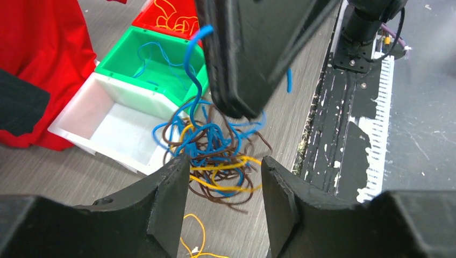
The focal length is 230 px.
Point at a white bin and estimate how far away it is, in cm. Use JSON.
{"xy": [111, 115], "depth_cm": 44.9}
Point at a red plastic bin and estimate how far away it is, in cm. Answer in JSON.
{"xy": [166, 14], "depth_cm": 50.5}
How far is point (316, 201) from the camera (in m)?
0.072
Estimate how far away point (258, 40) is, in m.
0.070
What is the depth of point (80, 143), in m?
0.341
